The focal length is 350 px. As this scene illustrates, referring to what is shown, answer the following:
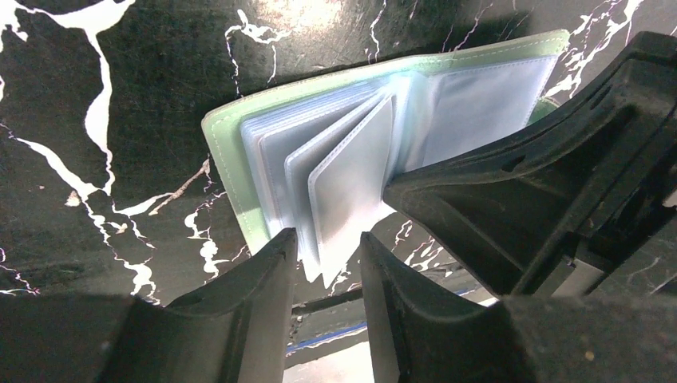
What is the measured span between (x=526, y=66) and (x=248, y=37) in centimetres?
11.6

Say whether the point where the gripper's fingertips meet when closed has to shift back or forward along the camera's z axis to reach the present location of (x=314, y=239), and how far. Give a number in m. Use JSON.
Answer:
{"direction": "forward", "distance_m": 0.021}

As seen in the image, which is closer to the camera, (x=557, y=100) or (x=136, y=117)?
(x=136, y=117)

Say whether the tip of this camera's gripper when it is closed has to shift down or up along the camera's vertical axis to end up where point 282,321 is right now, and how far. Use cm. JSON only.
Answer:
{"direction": "down", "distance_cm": 2.2}

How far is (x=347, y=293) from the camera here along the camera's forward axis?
29.3 centimetres

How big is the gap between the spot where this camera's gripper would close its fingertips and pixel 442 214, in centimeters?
5.8

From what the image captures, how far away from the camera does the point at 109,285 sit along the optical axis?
6.58 inches

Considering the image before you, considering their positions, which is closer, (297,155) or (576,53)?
(297,155)

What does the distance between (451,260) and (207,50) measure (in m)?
0.294

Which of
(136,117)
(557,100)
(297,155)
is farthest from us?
(557,100)

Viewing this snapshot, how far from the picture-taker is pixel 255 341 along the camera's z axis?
72mm

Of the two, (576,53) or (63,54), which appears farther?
(576,53)

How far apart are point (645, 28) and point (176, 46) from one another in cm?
23.6

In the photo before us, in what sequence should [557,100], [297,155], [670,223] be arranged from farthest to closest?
[557,100] → [297,155] → [670,223]

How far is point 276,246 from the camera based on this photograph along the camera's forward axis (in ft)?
0.388

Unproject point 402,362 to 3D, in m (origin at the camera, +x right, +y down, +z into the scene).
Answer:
(0.013, 0.031, 0.063)

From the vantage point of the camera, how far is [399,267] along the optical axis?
0.325ft

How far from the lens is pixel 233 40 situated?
0.107 metres

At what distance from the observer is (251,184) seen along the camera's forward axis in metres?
0.145

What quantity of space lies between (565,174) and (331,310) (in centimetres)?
24.2

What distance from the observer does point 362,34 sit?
0.123 m

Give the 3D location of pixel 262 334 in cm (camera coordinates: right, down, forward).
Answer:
(-1.6, 3.2, 7.9)

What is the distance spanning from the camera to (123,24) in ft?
0.304

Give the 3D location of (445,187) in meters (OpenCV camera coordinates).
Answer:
(0.051, -0.003, 0.155)

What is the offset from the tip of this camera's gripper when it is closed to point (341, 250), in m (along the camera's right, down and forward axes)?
(0.007, 0.013, 0.045)

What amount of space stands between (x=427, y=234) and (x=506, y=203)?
5.32 inches

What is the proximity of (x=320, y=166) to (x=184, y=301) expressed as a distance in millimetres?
78
